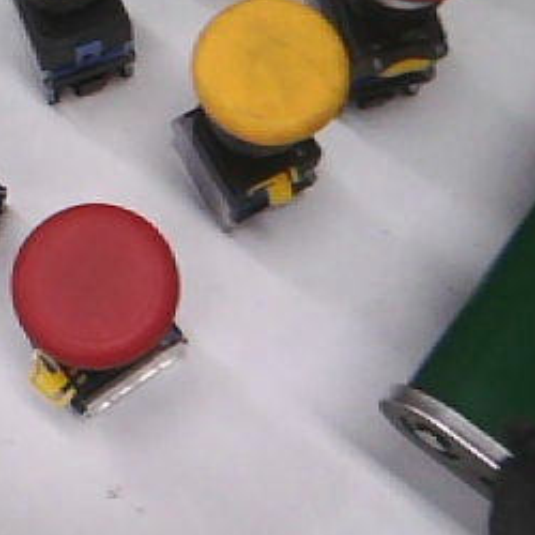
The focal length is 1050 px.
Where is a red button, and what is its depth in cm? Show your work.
Position in the image: (95, 274)
Endpoints: (13, 286), (178, 286)
Span in pixels = 178 - 13 = 165 px
True span: about 3.7 cm
Distance from the camera = focal length * true span / span in pixels = 1050 * 3.7 / 165 = 23.5 cm
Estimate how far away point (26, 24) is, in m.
0.298
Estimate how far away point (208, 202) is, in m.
0.317
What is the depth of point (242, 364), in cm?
30.8
